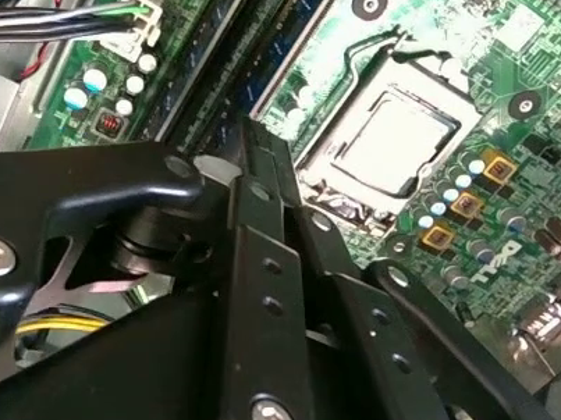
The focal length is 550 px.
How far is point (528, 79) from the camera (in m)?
0.20
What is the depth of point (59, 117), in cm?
20.0
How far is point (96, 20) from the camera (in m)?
0.14
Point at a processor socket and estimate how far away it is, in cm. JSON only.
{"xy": [400, 123], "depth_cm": 20.1}
